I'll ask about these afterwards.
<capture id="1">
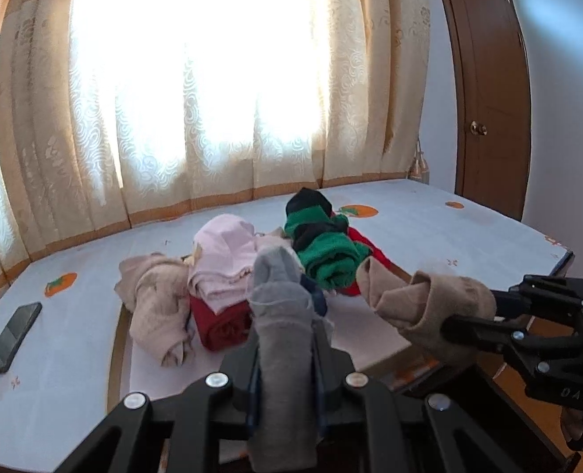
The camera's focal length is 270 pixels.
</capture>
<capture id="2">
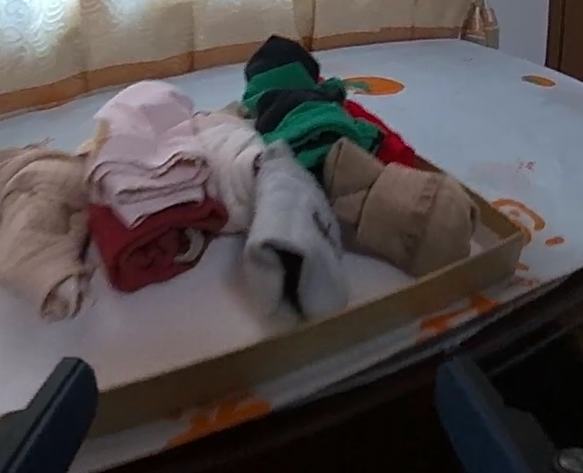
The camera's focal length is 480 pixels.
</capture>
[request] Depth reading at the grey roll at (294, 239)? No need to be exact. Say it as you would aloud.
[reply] one hundred eighty-nine millimetres
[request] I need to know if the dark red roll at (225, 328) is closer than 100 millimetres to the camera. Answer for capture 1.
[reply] no
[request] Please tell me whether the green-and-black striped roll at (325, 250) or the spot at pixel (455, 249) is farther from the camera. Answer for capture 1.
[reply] the spot at pixel (455, 249)
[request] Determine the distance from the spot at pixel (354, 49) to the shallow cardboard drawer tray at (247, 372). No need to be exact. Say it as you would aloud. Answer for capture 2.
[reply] six hundred twenty-nine millimetres
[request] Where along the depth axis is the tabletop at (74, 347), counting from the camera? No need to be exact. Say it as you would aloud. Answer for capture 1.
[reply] two hundred nineteen millimetres
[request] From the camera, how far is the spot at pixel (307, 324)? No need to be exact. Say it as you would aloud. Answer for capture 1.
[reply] ninety-six millimetres
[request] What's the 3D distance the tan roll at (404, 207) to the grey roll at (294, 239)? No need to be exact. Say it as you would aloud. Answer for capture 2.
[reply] seventy-seven millimetres
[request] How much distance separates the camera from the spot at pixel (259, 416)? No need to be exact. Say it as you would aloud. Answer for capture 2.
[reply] one hundred eighty-eight millimetres
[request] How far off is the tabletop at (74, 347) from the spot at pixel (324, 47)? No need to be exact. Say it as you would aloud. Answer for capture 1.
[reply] seven hundred sixty-eight millimetres
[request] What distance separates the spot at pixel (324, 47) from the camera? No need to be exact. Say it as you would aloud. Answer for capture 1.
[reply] five hundred fifty-eight millimetres
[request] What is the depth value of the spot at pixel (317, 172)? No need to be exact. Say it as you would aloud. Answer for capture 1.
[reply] seven hundred two millimetres
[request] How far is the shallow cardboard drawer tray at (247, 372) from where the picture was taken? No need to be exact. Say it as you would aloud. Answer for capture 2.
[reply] one hundred ninety-six millimetres
